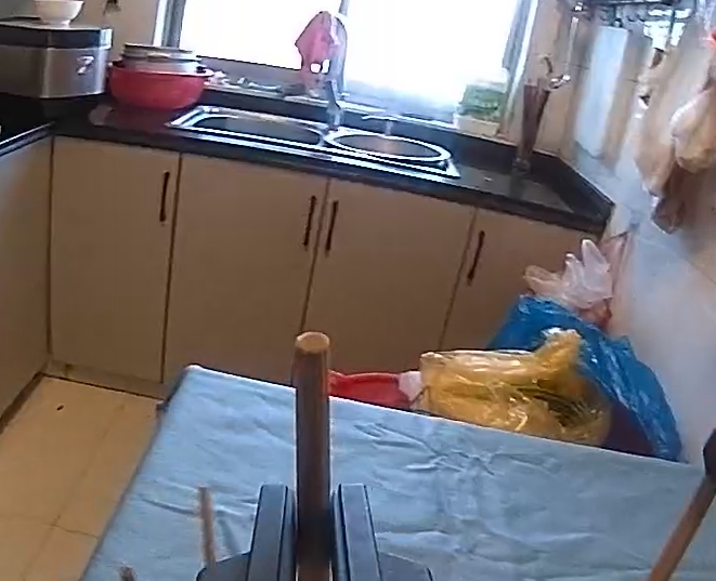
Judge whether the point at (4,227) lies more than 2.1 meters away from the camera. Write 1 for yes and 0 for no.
0
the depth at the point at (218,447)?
The point at (218,447) sits 0.63 meters from the camera.
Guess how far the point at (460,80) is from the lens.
Looking through the camera, the point at (460,80) is about 2.11 meters away.
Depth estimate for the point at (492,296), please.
From the viewpoint of this photo, the point at (492,296) is 1.70 meters away.
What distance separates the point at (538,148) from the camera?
The picture puts the point at (538,148) at a depth of 2.08 meters.
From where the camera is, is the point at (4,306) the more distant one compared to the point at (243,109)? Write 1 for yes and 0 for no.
0
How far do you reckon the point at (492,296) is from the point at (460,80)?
The distance separating the point at (492,296) and the point at (460,80) is roughly 0.82 meters.
